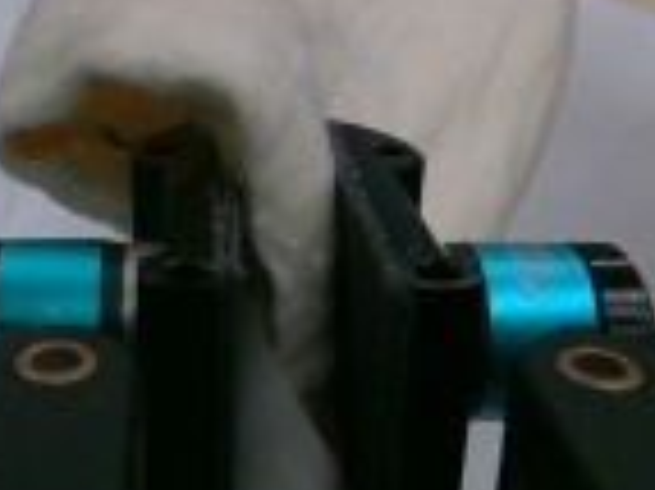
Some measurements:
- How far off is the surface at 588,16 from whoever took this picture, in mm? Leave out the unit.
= 517
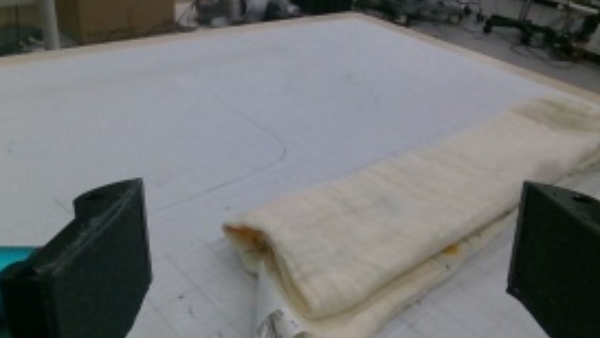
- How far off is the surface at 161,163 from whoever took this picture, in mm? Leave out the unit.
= 283
